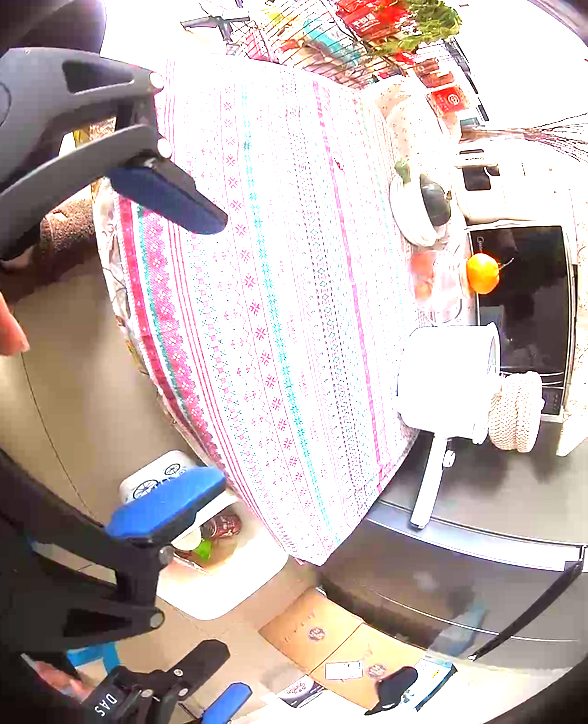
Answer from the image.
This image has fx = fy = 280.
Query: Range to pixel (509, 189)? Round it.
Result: approximately 46 cm
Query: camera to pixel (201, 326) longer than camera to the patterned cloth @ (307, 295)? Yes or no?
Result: no
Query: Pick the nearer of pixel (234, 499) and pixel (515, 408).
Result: pixel (234, 499)
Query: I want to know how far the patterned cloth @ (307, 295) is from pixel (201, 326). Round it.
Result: approximately 15 cm
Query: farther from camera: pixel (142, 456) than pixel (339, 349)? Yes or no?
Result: yes
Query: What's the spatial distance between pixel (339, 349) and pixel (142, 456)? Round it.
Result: approximately 45 cm
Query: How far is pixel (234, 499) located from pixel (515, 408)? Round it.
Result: approximately 51 cm
